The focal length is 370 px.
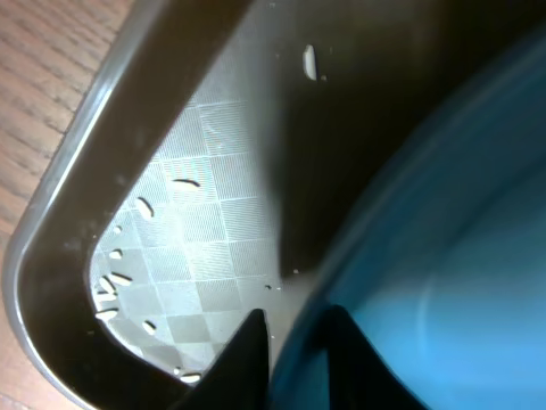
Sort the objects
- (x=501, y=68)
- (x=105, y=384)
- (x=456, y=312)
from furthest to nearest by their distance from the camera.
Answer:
(x=105, y=384)
(x=456, y=312)
(x=501, y=68)

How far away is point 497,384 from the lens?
10.7 centimetres

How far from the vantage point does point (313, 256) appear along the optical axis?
0.10 meters

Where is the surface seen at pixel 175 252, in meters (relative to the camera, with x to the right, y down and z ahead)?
(-0.028, 0.013, 0.107)

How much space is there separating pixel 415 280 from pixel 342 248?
0.02 metres

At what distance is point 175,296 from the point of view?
0.11 meters

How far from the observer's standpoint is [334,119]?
88 millimetres

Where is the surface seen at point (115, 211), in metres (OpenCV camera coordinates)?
(-0.043, 0.002, 0.102)

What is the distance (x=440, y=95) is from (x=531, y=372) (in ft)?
0.28

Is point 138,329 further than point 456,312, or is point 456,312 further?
point 138,329

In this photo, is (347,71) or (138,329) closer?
(347,71)

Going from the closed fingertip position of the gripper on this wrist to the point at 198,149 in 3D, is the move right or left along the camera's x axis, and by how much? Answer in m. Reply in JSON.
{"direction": "left", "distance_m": 0.023}

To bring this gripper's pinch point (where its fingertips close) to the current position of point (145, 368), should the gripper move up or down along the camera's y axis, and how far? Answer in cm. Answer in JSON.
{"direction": "down", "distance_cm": 2.1}

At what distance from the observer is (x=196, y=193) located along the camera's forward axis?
9.9 cm

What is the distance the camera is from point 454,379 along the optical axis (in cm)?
10.7

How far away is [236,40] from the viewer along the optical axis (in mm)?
82

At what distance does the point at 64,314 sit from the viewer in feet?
0.37

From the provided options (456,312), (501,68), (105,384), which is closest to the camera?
(501,68)

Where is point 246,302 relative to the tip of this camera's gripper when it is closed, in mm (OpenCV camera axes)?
(-12, -5, 18)

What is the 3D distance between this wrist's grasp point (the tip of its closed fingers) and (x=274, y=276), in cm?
2.0

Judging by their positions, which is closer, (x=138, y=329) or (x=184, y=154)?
(x=184, y=154)

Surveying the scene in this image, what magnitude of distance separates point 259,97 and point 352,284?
0.05 meters

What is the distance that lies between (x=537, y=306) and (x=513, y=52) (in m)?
0.07

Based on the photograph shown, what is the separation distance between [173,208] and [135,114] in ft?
0.09

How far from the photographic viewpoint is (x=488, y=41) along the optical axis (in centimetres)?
7.6

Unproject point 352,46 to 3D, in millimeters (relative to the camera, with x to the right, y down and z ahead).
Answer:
(18, -35, 81)

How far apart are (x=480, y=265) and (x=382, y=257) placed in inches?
1.02
